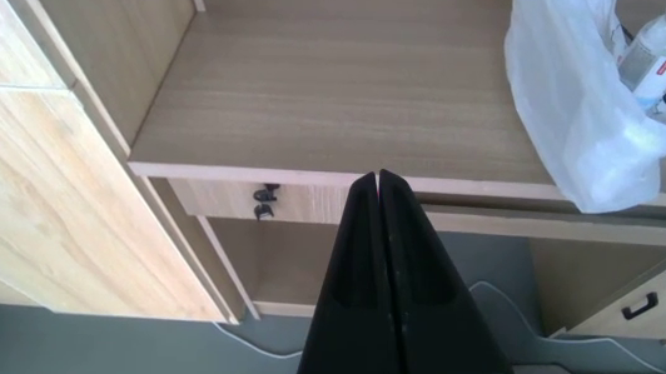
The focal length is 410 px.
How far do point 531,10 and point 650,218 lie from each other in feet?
1.103

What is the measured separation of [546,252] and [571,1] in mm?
777

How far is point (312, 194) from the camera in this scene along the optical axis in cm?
56.7

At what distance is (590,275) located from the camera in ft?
2.904

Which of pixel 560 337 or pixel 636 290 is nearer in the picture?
pixel 636 290

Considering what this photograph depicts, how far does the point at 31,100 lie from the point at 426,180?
439 mm

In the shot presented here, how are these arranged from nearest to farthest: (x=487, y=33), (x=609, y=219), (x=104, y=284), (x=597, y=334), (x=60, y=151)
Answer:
(x=60, y=151) → (x=609, y=219) → (x=487, y=33) → (x=104, y=284) → (x=597, y=334)

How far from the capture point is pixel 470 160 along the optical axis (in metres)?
0.512

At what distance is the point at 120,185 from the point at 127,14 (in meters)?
0.217

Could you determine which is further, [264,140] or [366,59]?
[366,59]

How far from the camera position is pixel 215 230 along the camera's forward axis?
28.49 inches

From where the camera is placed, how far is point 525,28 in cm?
54.9

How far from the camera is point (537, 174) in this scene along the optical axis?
19.73 inches

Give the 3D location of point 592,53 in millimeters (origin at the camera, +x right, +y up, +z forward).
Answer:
(265, 136, 428)

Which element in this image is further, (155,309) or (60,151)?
(155,309)

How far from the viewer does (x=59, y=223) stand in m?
0.664

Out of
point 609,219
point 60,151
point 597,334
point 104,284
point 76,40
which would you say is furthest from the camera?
point 597,334

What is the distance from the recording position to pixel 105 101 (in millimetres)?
475

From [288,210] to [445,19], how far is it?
1.340 feet

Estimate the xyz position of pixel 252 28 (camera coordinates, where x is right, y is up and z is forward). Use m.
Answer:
(-0.129, 0.253, 0.676)

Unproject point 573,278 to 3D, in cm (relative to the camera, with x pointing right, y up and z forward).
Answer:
(55.4, -21.1, 94.6)

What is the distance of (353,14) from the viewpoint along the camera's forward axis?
2.298 ft

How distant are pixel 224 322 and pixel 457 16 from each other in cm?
84.4
